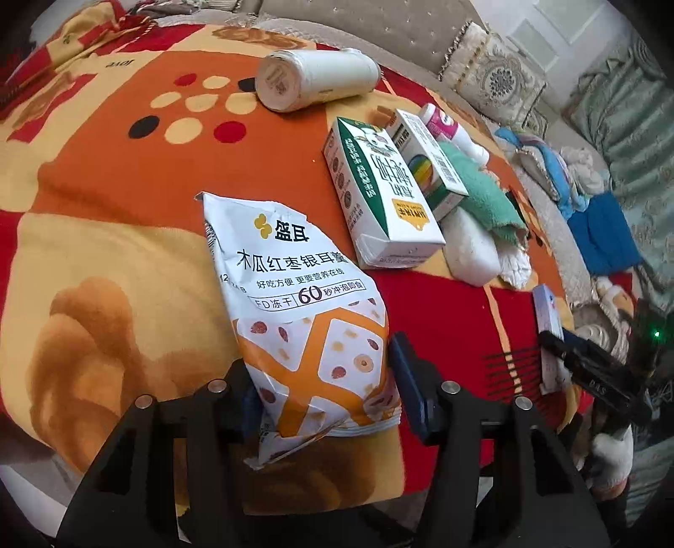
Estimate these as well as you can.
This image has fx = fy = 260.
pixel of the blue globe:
Not in view.
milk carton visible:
Yes.
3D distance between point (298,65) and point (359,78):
3.9 inches.
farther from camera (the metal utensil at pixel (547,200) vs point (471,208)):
Not in the image.
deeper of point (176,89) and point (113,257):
Point (176,89).
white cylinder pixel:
(316,78)
